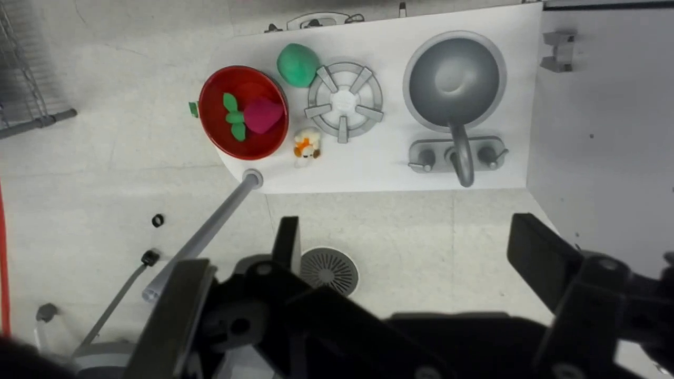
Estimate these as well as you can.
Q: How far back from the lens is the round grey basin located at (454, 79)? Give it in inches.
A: 25.1 in or so.
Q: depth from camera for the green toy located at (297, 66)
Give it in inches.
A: I'd say 24.4 in.
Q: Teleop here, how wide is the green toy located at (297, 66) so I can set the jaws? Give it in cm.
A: Maybe 6.7 cm.
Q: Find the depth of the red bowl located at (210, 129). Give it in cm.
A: 67.9 cm from the camera.
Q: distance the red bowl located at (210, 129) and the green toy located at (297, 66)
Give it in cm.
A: About 19.3 cm apart.
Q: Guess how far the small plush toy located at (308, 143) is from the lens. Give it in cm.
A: I'd estimate 69.9 cm.
